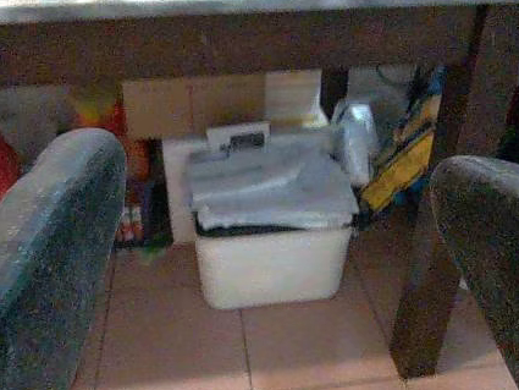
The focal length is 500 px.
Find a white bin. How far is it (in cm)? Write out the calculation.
Location: (282, 267)
Endpoints: (199, 272), (343, 264)
Apparent size = √((343 - 199)² + (272 - 264)²) = 144 px
Actual size ≈ 28.9 cm
Depth = focal length × actual size / apparent size = 500 × 28.9 / 144 = 100.3 cm
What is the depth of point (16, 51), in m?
0.497
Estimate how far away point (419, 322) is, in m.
0.830
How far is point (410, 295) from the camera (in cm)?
82.8
